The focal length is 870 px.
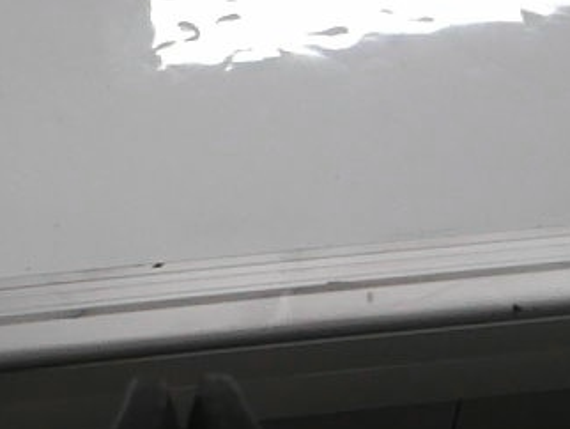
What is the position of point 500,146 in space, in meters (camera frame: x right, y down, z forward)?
(0.053, -0.017, 0.224)

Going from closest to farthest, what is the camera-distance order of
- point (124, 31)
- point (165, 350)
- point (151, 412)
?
point (151, 412) < point (165, 350) < point (124, 31)

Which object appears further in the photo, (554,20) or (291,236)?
(554,20)

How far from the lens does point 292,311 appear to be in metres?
0.194

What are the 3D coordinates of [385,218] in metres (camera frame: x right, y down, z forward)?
(0.023, 0.001, 0.211)

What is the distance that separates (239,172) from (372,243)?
0.116 feet

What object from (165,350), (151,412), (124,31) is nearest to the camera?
(151,412)

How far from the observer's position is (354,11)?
22.8cm

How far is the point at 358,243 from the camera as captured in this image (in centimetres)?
20.7

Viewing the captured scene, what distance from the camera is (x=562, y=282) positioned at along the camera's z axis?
8.20 inches

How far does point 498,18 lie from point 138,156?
0.102 metres

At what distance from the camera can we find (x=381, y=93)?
22.3 centimetres

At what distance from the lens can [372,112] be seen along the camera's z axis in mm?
221

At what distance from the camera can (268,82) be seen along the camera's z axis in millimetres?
218

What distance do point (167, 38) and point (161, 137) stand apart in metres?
0.027

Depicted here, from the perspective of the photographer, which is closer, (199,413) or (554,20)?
(199,413)

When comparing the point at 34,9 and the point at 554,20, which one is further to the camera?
the point at 554,20

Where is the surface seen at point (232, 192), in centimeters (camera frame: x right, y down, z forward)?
(-1.2, -0.5, 20.7)

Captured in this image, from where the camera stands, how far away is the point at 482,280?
206mm

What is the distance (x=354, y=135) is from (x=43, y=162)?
76mm

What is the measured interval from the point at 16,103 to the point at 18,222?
0.030 metres

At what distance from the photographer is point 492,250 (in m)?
0.210

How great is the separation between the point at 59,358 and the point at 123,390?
1.9cm
